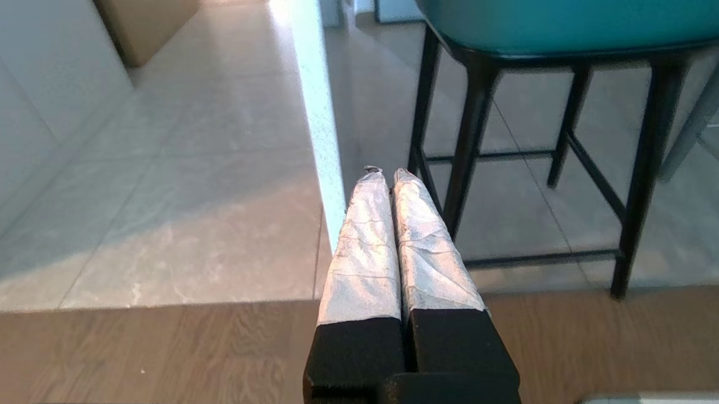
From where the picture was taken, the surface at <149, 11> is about 2092 millimetres away.
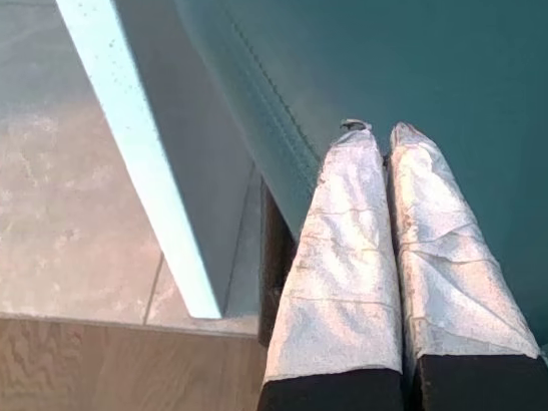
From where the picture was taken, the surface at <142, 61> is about 491 millimetres away.
